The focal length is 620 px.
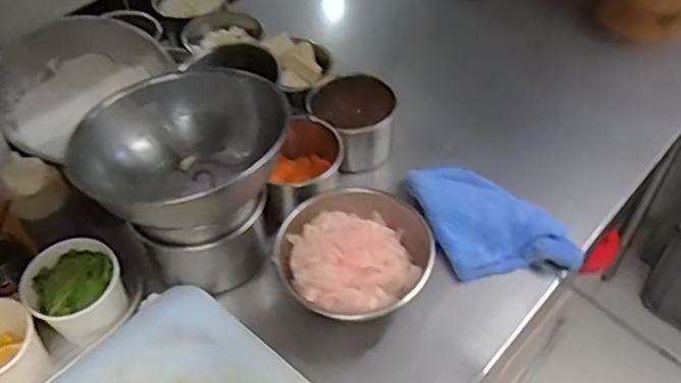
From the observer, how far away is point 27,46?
76.0 cm

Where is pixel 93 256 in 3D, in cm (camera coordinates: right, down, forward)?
(-27.1, 7.1, 68.0)

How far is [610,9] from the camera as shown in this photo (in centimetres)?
117.4

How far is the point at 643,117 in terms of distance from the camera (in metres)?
1.403

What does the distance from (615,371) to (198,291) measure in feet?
3.474

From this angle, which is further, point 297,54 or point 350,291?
point 297,54

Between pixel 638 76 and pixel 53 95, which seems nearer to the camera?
pixel 53 95

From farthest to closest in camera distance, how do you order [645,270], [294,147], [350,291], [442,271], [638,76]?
[645,270] → [638,76] → [294,147] → [442,271] → [350,291]

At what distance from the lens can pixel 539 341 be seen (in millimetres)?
1348

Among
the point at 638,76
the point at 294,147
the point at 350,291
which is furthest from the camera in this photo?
the point at 638,76

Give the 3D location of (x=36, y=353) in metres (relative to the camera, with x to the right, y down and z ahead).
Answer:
(-0.322, 0.172, 0.656)

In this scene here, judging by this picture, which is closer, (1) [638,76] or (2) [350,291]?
(2) [350,291]

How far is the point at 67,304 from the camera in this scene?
0.644m

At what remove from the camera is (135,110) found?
0.670m

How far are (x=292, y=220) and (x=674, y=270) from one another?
3.693 feet

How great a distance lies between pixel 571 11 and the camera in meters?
1.260

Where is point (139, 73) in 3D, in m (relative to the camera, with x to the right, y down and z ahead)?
(-0.263, -0.154, 0.809)

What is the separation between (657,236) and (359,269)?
3.525 feet

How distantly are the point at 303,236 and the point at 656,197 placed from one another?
39.30 inches

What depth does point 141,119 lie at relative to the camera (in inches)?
26.48

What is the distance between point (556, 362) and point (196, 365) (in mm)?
966

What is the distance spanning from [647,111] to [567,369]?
1.964 feet

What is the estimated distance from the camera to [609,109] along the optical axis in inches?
57.14
